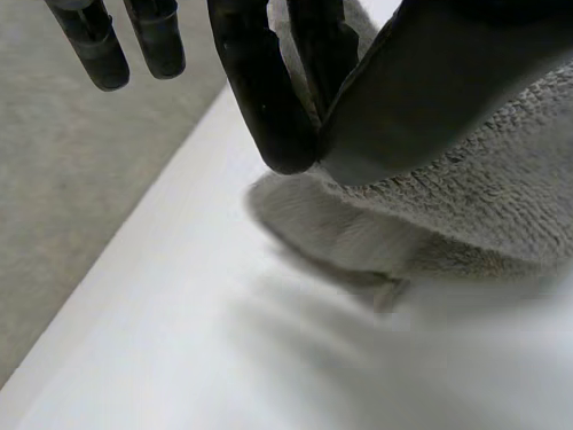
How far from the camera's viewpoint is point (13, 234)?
0.611 meters

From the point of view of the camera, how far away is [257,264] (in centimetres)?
37.9

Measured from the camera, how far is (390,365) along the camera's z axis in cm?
23.9

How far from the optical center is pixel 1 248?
1.988ft

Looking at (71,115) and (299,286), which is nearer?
(299,286)

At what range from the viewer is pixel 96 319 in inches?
21.46

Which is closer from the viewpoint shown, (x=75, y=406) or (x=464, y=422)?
(x=464, y=422)

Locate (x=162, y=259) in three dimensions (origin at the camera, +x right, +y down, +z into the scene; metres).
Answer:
(-0.141, 0.051, 0.517)

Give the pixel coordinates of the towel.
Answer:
(505, 193)

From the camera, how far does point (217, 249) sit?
44.0 cm

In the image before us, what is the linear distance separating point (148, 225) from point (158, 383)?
280 millimetres

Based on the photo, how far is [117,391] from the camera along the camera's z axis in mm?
415

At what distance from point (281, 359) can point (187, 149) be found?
46.9cm

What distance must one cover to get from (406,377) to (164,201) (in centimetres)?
47.0

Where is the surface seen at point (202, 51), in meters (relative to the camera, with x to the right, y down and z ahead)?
(-0.135, -0.265, 0.724)

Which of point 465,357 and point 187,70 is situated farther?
point 187,70

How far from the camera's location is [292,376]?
280 millimetres

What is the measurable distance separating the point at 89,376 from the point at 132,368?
0.264ft
